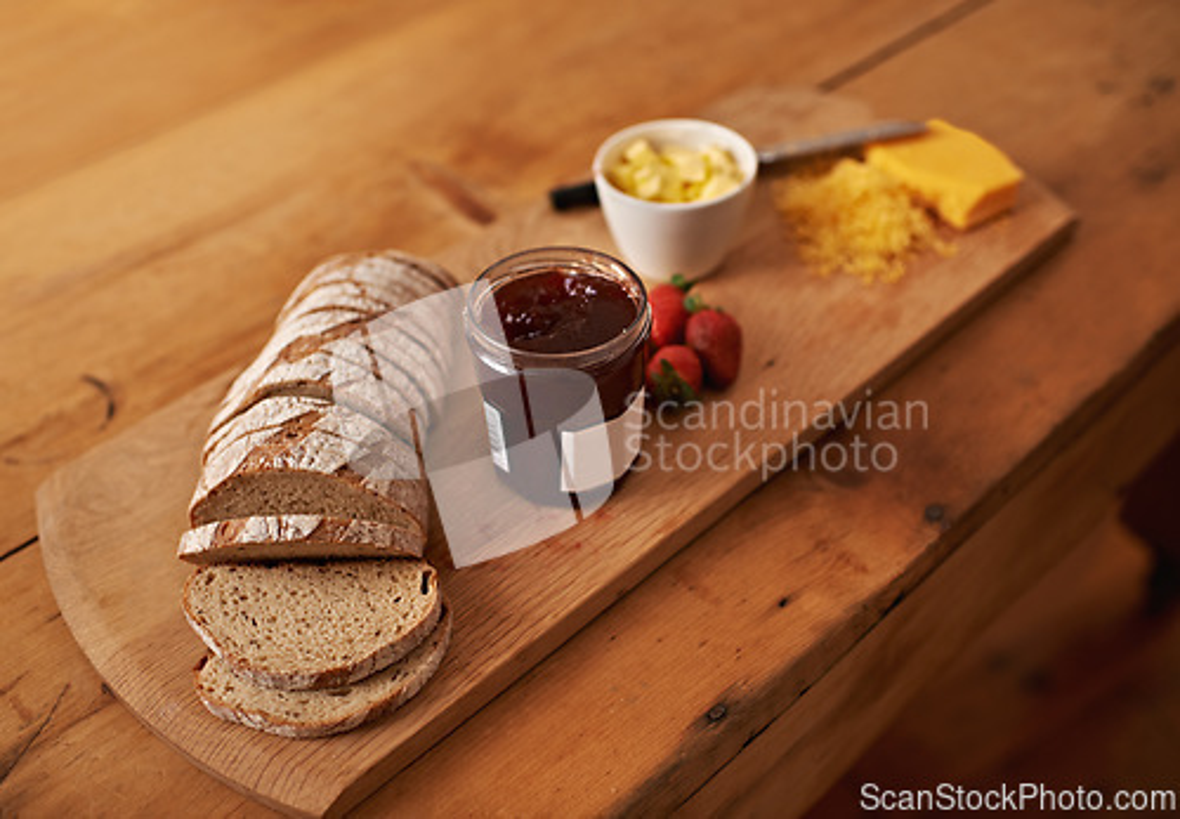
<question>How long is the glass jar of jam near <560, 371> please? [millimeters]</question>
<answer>106 millimeters.</answer>
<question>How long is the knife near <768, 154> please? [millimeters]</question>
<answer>203 millimeters.</answer>
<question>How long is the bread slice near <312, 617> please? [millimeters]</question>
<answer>101 millimeters.</answer>
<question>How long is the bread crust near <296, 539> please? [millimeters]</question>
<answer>98 millimeters.</answer>
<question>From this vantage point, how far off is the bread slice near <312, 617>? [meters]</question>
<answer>0.625 meters.</answer>
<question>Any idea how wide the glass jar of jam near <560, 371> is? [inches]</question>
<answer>2.7 inches.</answer>
